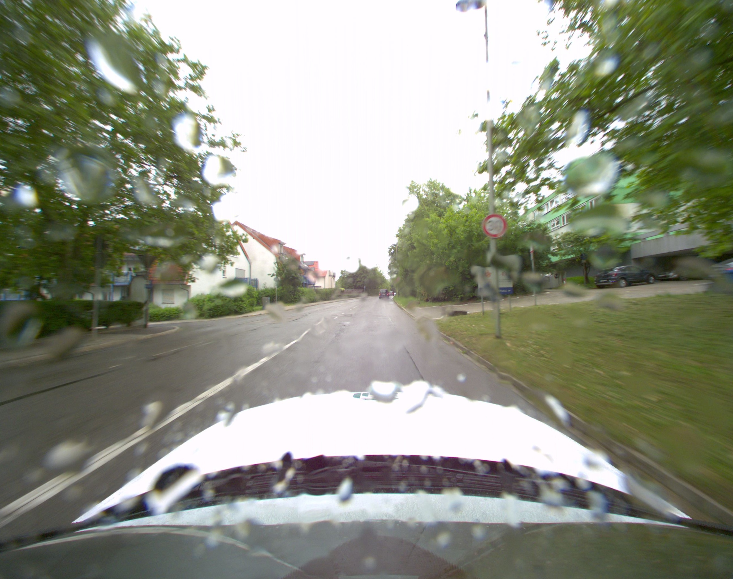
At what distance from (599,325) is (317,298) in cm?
3607

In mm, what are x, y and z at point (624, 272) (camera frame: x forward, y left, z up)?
(20651, -19019, 1109)

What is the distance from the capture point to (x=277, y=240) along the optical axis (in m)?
39.1

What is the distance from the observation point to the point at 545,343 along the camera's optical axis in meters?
5.96

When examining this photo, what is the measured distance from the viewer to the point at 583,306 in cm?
1108

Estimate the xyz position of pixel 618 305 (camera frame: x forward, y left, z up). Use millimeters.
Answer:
(10438, -9414, -650)

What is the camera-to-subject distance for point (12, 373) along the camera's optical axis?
5732 mm

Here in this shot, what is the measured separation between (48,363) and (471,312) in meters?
15.5

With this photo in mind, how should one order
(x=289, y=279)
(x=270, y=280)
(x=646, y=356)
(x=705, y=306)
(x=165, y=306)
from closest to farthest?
(x=646, y=356)
(x=705, y=306)
(x=165, y=306)
(x=289, y=279)
(x=270, y=280)

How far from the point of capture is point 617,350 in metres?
5.09

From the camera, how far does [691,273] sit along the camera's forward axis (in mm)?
21524

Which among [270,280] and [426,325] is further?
[270,280]

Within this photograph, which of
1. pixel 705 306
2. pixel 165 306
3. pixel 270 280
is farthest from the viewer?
pixel 270 280

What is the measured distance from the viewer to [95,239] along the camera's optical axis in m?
9.34

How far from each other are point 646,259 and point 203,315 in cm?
3921

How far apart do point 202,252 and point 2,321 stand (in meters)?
7.37

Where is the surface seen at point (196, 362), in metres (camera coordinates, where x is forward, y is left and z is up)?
(5.98, 3.82, -1.60)

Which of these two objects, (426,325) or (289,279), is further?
(289,279)

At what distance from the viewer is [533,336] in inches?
267

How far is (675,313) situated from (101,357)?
15506mm

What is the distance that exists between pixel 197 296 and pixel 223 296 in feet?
16.2

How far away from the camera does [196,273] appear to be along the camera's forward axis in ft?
88.7

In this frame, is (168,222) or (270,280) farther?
(270,280)
